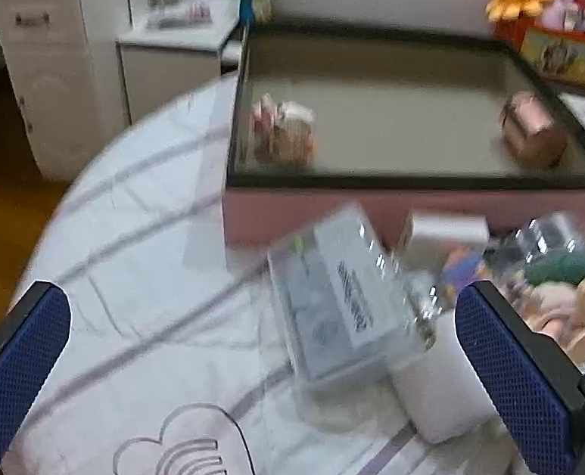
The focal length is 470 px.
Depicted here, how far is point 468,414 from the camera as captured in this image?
7.50 inches

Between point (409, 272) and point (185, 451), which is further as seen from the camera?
point (409, 272)

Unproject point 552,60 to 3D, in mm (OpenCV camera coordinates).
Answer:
(769, -471, 1131)

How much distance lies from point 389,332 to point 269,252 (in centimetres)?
9.1

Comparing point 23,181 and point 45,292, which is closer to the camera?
point 45,292

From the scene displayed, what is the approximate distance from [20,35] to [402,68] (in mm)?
1027

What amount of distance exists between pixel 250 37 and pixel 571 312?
1.197 feet

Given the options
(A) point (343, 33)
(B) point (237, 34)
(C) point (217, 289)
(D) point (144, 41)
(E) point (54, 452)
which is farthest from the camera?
(B) point (237, 34)

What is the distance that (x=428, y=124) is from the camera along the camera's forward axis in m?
0.397

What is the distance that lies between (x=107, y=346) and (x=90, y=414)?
0.041 metres

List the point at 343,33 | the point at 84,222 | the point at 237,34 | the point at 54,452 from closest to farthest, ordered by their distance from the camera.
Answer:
the point at 54,452, the point at 84,222, the point at 343,33, the point at 237,34

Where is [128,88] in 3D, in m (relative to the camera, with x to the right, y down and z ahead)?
(-0.473, -0.419, 1.234)

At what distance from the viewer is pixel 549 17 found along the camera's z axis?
106.3cm

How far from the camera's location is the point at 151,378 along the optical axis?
224 mm

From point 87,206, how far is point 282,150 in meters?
0.145

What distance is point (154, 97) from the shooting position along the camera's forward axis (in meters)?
1.245

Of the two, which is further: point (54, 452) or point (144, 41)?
point (144, 41)

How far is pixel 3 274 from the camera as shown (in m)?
1.081

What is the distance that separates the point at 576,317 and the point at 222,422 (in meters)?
0.180

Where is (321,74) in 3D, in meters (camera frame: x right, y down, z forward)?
(0.030, -0.160, 0.442)

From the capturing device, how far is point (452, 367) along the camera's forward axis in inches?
7.71

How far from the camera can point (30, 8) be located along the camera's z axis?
0.914m

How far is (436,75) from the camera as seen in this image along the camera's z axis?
447 mm
